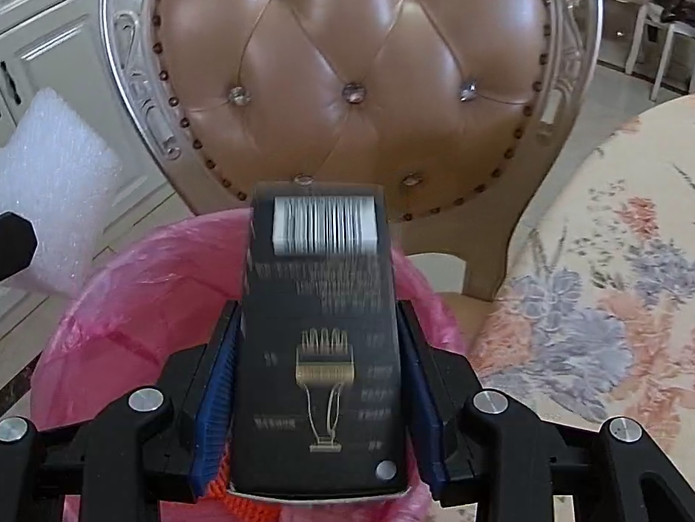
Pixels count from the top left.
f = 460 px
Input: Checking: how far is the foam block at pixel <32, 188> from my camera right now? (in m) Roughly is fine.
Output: 0.13 m
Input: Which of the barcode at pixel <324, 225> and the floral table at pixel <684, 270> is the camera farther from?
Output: the floral table
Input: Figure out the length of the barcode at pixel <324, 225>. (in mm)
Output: 27 mm
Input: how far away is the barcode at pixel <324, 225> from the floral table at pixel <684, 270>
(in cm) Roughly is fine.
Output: 32 cm
